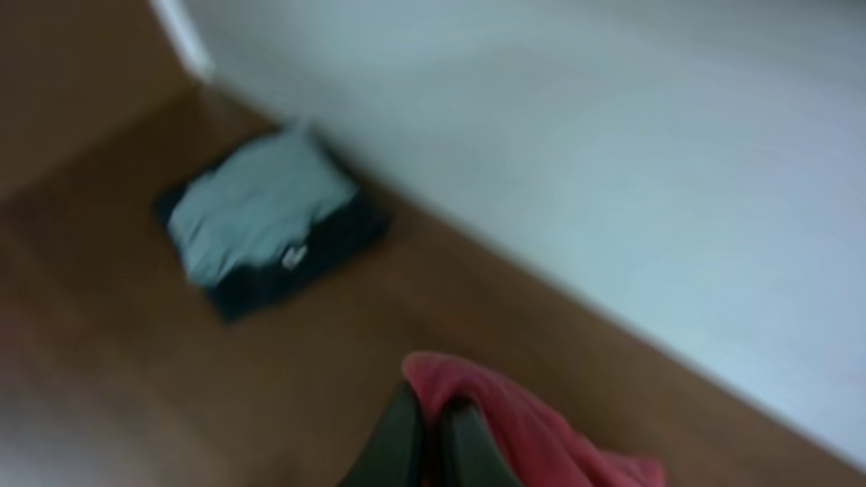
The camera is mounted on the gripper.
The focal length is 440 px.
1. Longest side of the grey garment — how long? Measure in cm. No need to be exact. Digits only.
23
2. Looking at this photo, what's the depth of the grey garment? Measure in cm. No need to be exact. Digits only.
57
